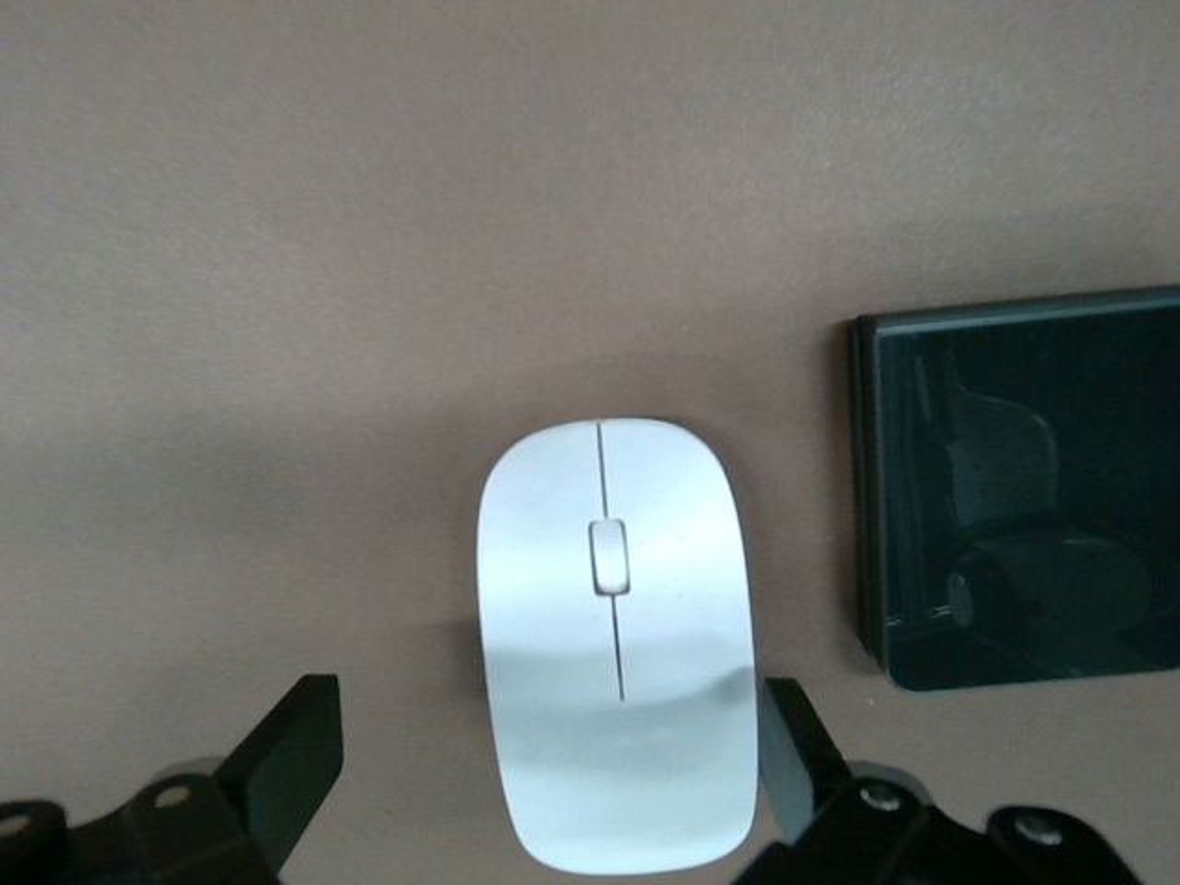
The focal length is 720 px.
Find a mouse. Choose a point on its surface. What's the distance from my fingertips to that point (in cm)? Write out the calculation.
Where the fingertips would meet: pixel (551, 720), depth ≈ 16.4 cm
Mouse: pixel (616, 635), depth ≈ 14.2 cm
Ahead = object depth - fingertip depth = 14.2 - 16.4 = -2.2 cm
Right of the fingertips ≈ 1.4 cm
Down from the fingertips ≈ -2.6 cm
Distance = √(ahead² + right² + down²) = √((-2.2)² + 1.4² + (-2.6)²) = 3.7 cm
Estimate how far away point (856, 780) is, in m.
0.113
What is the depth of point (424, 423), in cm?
16.2
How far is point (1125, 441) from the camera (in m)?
0.146
